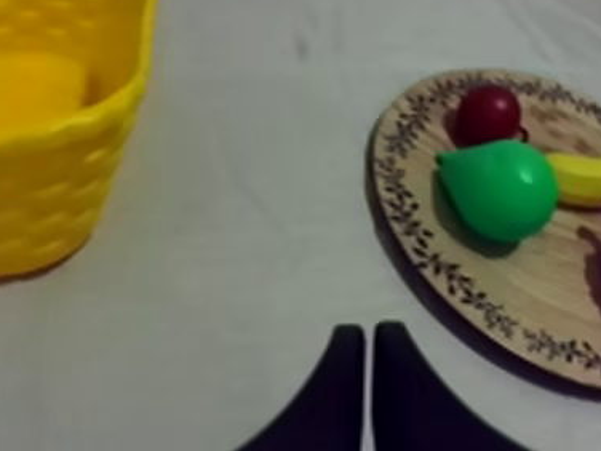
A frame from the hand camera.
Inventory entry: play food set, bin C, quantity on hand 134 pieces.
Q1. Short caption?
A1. Toy fruit on a patterned plate near a yellow basket

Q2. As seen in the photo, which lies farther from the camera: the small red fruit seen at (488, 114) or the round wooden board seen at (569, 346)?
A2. the small red fruit

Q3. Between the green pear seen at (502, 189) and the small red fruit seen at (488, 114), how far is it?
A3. 0.100 m

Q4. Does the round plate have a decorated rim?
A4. Yes, a dark leafy pattern

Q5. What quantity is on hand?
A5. There are 134 pieces on hand.

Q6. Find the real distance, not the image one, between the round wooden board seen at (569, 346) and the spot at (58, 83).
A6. 0.394 m

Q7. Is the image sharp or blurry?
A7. Somewhat blurry

